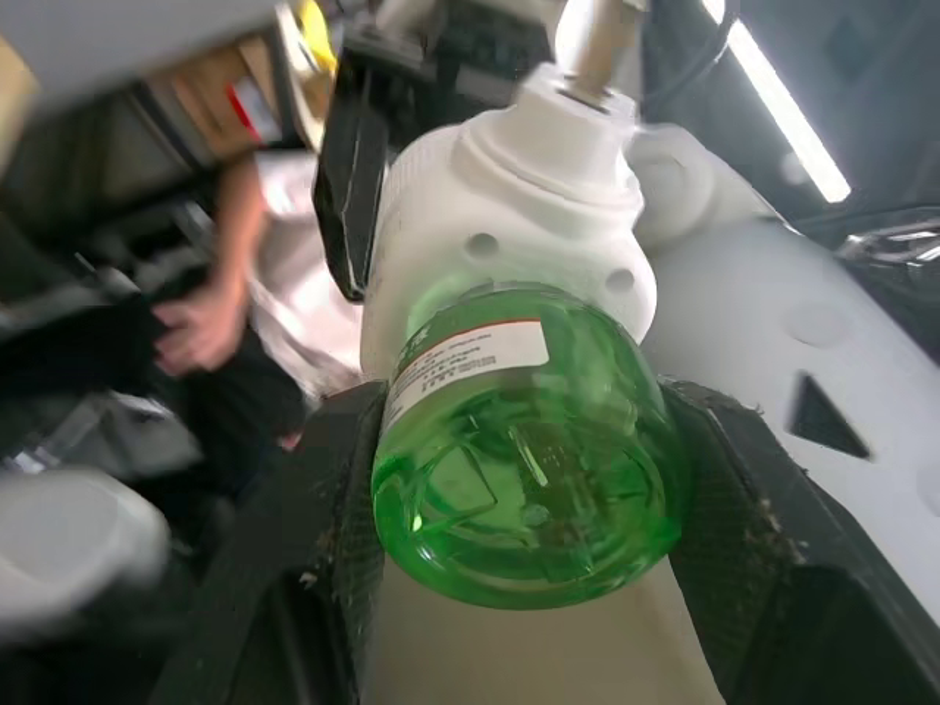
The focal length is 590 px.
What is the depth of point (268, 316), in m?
0.962
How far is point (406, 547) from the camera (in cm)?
7.9
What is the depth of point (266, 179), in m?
0.915
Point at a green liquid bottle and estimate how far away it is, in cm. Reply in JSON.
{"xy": [533, 481], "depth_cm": 7.4}
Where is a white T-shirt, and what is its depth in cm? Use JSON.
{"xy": [309, 341], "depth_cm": 97.6}
